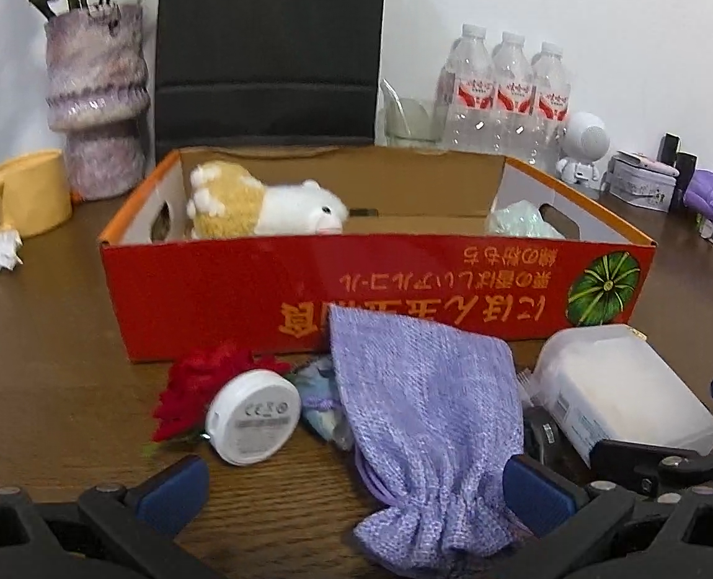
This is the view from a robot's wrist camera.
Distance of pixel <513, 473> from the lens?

From the viewpoint of this photo, pixel <513, 473> is 12.5 centimeters away.

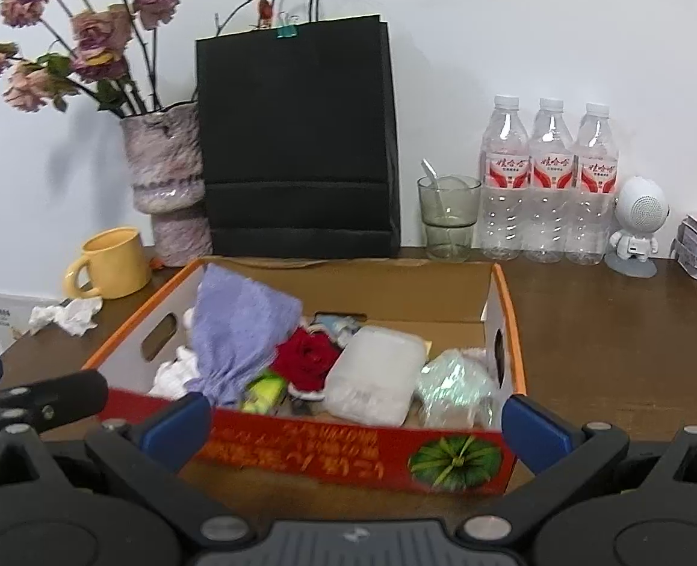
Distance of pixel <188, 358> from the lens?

From the viewpoint of this photo, pixel <188, 358> is 38.8 centimeters away.

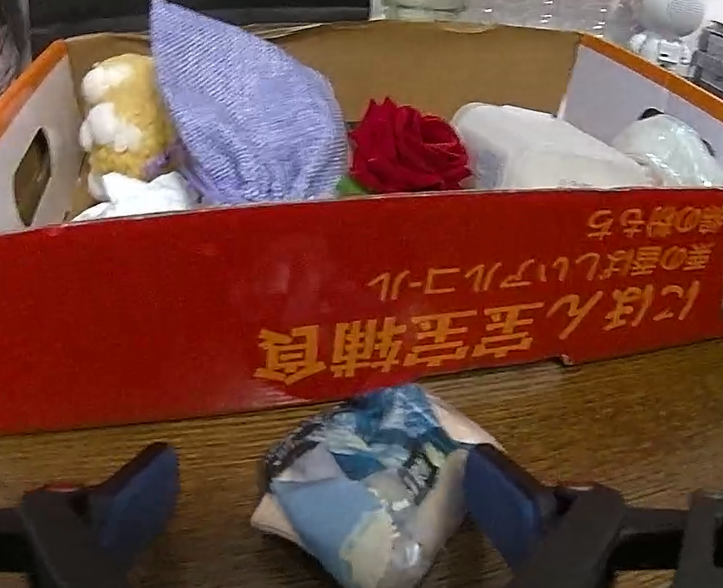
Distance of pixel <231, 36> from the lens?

From the viewpoint of this photo, pixel <231, 36> is 25.0 centimeters away.

